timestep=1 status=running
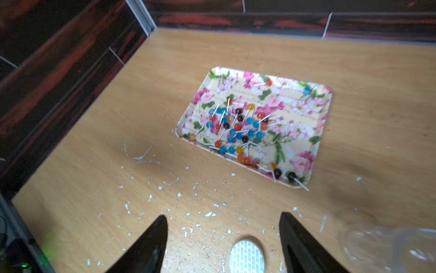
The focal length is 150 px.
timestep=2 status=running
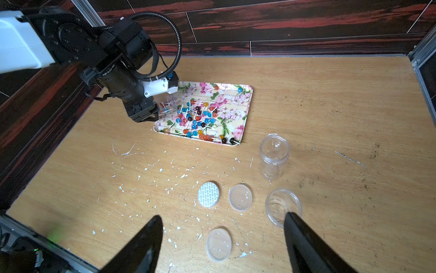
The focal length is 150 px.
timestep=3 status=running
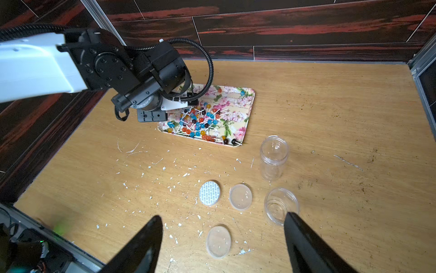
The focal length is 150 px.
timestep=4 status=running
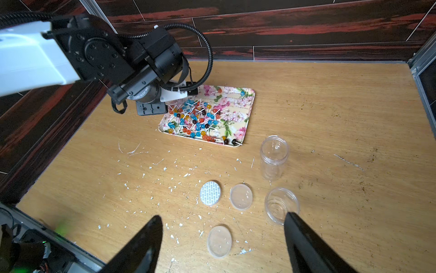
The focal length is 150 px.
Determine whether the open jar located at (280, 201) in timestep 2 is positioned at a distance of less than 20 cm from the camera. no
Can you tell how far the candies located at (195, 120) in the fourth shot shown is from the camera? I'd estimate 51.1 cm.
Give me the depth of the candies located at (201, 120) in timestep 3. That's 49.9 cm.
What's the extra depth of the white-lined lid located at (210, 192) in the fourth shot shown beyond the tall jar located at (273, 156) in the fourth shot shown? Looks like 8.8 cm.
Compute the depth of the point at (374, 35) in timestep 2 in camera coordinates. Its depth is about 44.1 cm.
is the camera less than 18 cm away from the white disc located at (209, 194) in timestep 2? no
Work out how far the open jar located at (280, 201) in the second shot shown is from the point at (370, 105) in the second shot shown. Roughly 33.3 cm.
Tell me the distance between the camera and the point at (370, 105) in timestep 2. Roughly 39.5 cm.
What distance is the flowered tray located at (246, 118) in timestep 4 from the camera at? Roughly 47.2 cm from the viewpoint.
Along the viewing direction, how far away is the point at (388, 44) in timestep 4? Roughly 44.6 cm.
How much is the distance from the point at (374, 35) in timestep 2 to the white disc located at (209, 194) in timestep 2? Just about 62.6 cm.
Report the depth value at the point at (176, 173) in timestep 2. 42.2 cm, roughly.
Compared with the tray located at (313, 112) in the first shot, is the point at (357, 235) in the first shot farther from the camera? no
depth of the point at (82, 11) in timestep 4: The point at (82, 11) in timestep 4 sits about 63.4 cm away.
